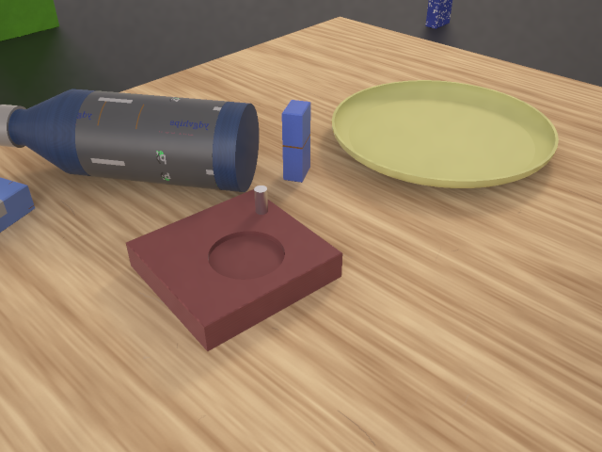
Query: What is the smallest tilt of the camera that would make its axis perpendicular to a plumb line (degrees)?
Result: 36
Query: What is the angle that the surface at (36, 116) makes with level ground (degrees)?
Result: 44
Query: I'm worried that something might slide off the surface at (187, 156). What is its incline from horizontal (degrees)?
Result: 78
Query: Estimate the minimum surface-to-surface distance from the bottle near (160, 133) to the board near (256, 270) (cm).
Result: 1
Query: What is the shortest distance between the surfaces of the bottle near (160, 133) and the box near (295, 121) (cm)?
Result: 2
